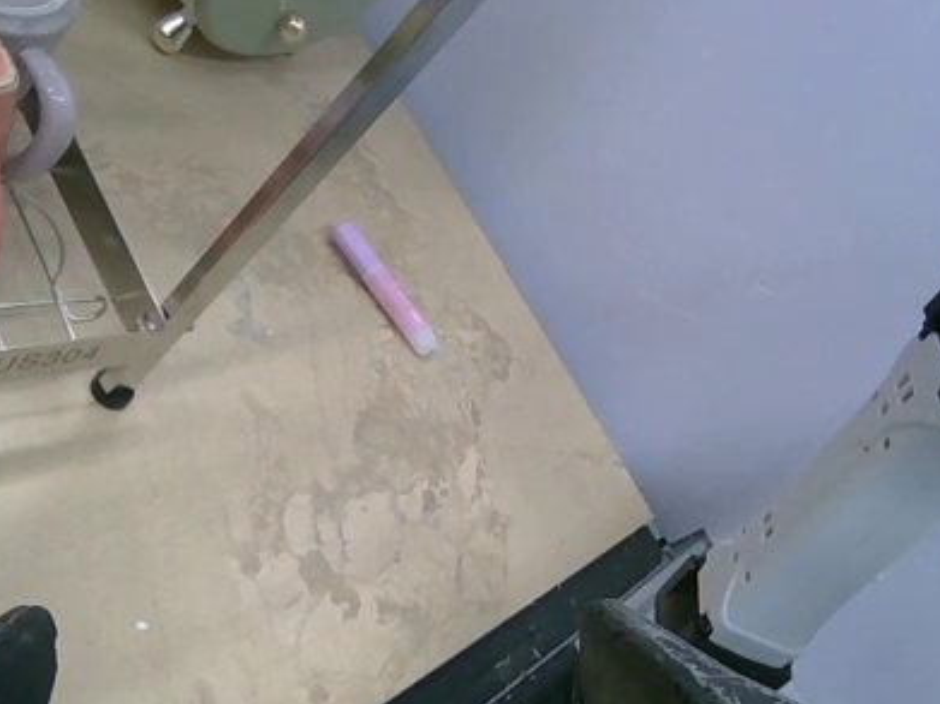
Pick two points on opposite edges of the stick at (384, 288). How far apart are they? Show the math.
Physical span ≈ 11.8 cm
Edge pixels: (338, 226), (431, 351)
Span in pixels = √((431 − 338)² + (351 − 226)²) = 156 px
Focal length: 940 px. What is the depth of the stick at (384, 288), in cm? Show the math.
Distance = focal length × physical span / span in pixels = 940 × 11.8 / 156 = 71.1 cm
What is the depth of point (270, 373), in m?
0.605
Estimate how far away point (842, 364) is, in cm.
75.1
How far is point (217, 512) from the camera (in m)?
0.524
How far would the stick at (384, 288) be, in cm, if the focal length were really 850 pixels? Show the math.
Distance = focal length × physical span / span in pixels = 850 × 11.8 / 156 = 64.3 cm
